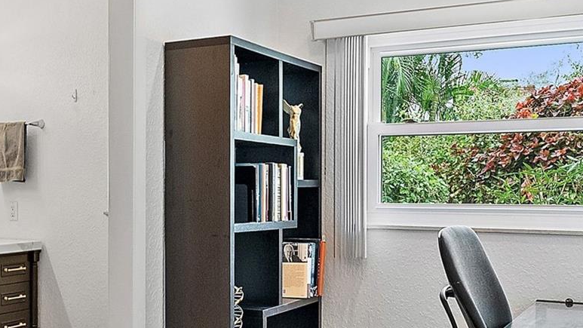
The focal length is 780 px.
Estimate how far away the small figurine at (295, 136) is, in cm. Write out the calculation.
Opposite edges: (295, 104), (297, 179)
Physical size ≈ 34.5 cm
Size in pixels = sqrt((297 - 295)^2 + (179 - 104)^2) = 75 px
Distance from the camera = focal length * physical size / size in pixels = 780 * 34.5 / 75 = 358.8 cm
